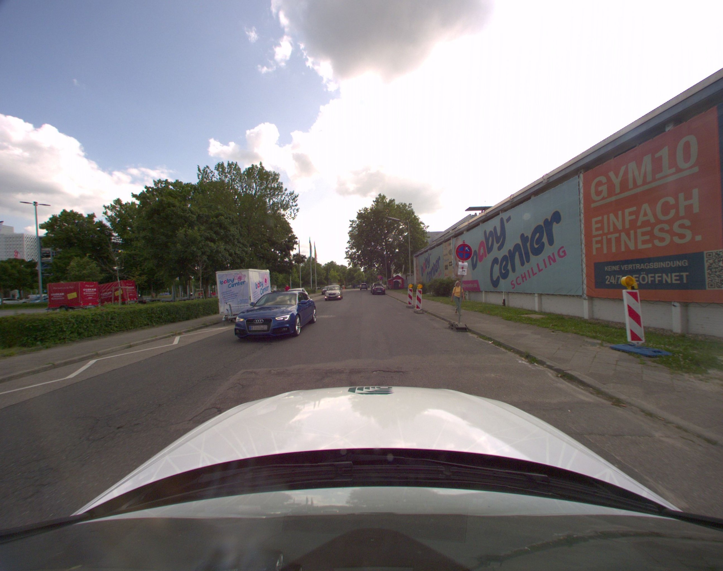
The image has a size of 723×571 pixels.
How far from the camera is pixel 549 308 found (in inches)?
644

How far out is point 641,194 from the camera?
34.5 ft

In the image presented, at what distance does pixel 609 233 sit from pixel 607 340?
8230 millimetres

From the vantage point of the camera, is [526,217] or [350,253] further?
[350,253]

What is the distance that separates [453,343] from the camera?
6.92 metres

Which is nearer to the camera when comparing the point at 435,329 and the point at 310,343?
the point at 310,343

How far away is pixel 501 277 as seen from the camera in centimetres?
2115

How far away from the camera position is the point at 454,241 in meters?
31.5

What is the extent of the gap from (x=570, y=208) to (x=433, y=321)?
32.4 ft

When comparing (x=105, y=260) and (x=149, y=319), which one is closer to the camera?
(x=149, y=319)

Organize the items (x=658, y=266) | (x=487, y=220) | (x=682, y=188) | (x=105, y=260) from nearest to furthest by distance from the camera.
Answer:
(x=682, y=188) < (x=658, y=266) < (x=487, y=220) < (x=105, y=260)

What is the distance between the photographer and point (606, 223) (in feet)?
39.5

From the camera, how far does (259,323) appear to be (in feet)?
26.4

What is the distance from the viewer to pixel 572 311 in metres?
14.5

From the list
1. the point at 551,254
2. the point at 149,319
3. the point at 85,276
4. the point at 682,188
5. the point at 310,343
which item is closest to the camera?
the point at 310,343

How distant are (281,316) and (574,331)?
8.33 m

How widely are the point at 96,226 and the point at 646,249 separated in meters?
80.8

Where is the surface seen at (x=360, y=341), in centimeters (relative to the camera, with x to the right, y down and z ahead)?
(-17, 152, 725)

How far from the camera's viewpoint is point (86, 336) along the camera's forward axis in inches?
359

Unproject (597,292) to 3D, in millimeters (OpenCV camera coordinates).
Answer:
(10701, 406, 12517)

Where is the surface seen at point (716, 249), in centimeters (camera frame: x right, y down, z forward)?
(1079, -106, 835)

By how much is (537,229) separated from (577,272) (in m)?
4.04

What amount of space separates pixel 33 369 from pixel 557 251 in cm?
2040
